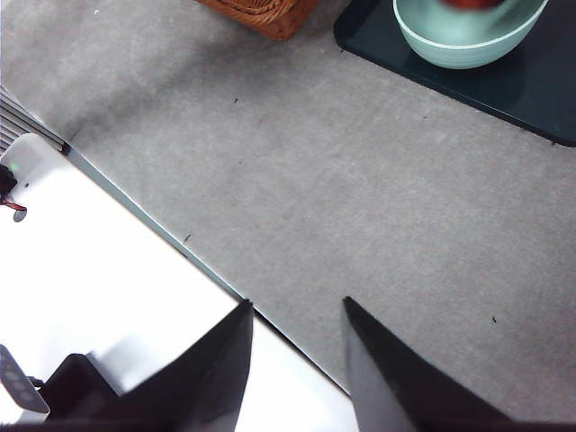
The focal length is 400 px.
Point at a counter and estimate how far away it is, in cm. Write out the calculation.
Position in the image: (360, 199)
Edges: (239, 293), (382, 68)
Span in pixels = sqrt((382 - 239)^2 + (293 - 68)^2) = 267 px
Physical span ≈ 25.4 cm
Depth = focal length * physical span / span in pixels = 400 * 25.4 / 267 = 38.1 cm
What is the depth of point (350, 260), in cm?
33.9
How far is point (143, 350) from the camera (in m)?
0.362
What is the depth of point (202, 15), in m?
0.500
